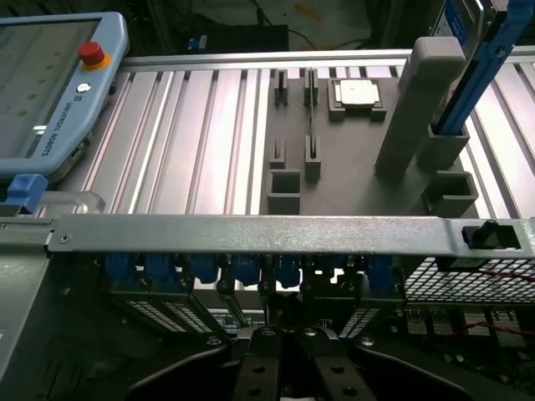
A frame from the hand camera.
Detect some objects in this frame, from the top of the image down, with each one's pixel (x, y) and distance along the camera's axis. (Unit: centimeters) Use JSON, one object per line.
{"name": "blue plastic clip", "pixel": [490, 56], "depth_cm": 24.6}
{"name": "gray rectangular block", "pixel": [434, 63], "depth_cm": 21.8}
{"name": "white square chip", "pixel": [354, 92], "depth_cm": 38.4}
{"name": "gray rectangular block", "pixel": [313, 144], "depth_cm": 32.8}
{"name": "gray rectangular block", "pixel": [277, 151], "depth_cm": 34.2}
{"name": "gray rectangular block", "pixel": [435, 153], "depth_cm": 32.5}
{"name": "gray rectangular block", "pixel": [282, 190], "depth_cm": 31.2}
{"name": "blue plastic clip", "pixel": [26, 191], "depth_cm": 15.5}
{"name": "gray rectangular block", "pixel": [448, 194], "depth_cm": 30.0}
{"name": "blue plastic clip", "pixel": [121, 266], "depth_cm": 15.4}
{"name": "blue plastic clip", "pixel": [245, 267], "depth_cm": 15.0}
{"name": "blue plastic clip", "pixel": [204, 267], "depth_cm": 15.3}
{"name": "blue plastic clip", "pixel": [160, 268], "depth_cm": 15.4}
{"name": "blue plastic clip", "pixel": [287, 269], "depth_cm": 15.0}
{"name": "blue plastic clip", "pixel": [379, 271], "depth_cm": 14.8}

